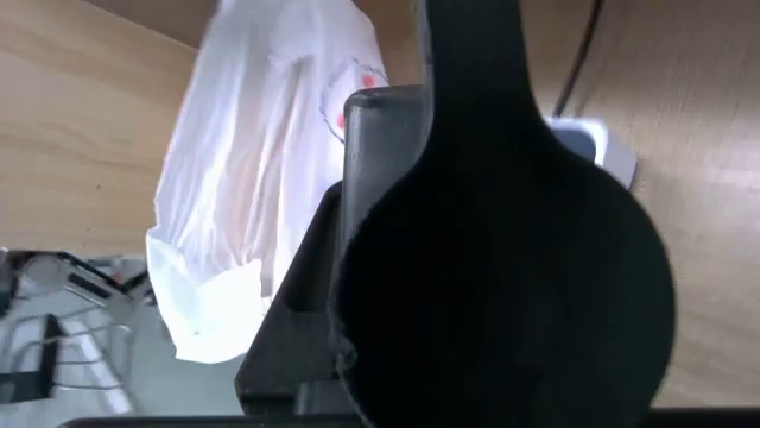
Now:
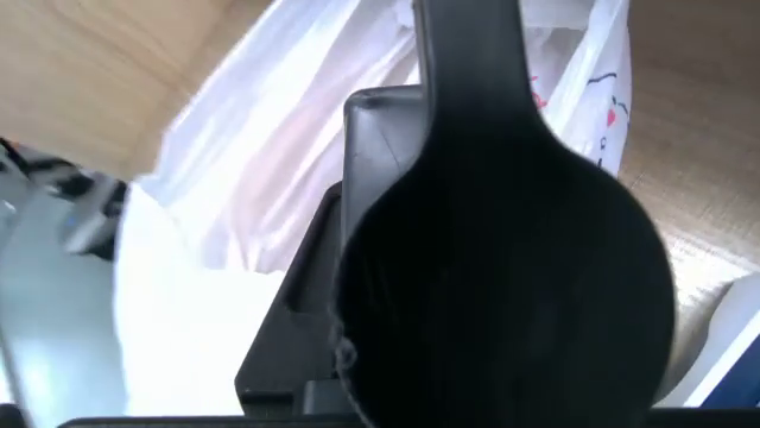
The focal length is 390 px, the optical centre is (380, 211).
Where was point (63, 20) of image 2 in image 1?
[95, 163]
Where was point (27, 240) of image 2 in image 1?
[146, 351]
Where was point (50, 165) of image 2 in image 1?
[139, 281]
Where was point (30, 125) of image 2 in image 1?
[99, 238]
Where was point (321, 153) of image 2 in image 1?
[259, 178]
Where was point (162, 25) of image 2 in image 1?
[155, 139]
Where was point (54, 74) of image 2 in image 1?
[101, 199]
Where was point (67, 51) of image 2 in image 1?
[104, 181]
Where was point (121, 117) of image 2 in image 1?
[153, 211]
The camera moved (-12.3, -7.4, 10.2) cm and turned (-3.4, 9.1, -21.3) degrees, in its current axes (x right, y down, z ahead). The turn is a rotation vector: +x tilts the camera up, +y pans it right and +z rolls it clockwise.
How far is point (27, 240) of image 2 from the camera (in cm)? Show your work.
Same point in image 1: (146, 351)
Lens distortion: small
Corrected for the turn = (146, 351) rotated by (3.4, -9.1, 21.3) degrees = (21, 225)
Parallax in y = 225 - 240 = -15 px
Pixels from centre = 225 - 211 = 14 px
Depth = (focal length * move down - pixels from centre * move ahead) / parallax = (390 * (-7.4) - 14 * 10.2) / (-15) = (-2886 - 142.8) / (-15) = -3028.8 / (-15) = 201.9 cm
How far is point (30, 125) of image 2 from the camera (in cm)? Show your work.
Same point in image 1: (99, 238)
Lens distortion: small
Corrected for the turn = (99, 238) rotated by (3.4, -9.1, 21.3) degrees = (7, 86)
Parallax in y = 86 - 125 = -39 px
Pixels from centre = 86 - 211 = -125 px
Depth = (focal length * move down - pixels from centre * move ahead) / parallax = (390 * (-7.4) - (-125) * 10.2) / (-39) = (-2886 - (-1275)) / (-39) = -1611 / (-39) = 41.3 cm
